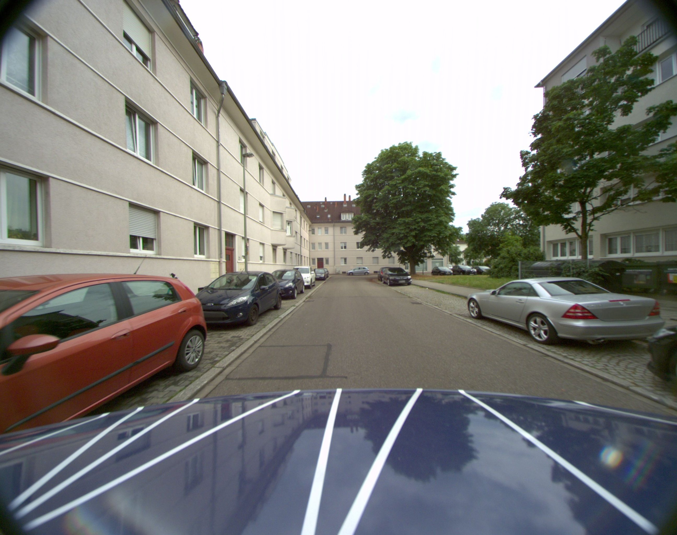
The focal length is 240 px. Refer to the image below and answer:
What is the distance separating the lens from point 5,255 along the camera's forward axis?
4.36 m

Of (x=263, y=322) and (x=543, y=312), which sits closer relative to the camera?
(x=543, y=312)

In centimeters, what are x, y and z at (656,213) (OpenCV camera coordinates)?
(1548, -277, 1161)

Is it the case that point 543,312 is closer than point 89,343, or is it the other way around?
point 89,343

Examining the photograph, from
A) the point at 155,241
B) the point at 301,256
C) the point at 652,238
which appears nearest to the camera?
the point at 155,241

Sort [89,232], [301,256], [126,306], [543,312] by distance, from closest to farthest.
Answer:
[126,306] < [543,312] < [89,232] < [301,256]

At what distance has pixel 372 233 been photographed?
30.3 metres

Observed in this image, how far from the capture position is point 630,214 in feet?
41.7

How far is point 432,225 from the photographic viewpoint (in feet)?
90.4

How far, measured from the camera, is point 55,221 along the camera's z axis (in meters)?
5.16

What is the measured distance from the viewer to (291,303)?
11248mm

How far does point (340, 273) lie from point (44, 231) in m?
42.2

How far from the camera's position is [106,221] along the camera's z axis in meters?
6.25

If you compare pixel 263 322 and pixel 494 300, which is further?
pixel 263 322

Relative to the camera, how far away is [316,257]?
47112mm

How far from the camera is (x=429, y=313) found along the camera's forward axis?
882 cm

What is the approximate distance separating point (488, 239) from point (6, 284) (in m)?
55.5

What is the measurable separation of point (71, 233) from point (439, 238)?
95.8ft

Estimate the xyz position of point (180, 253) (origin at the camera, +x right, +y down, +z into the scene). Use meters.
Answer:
(-6.11, -0.64, 9.12)

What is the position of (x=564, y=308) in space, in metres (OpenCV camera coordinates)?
(4.19, 0.71, 4.43)

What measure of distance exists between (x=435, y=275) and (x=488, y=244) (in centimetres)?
2766

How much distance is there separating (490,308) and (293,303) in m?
8.00

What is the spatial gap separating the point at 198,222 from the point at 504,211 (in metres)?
54.0
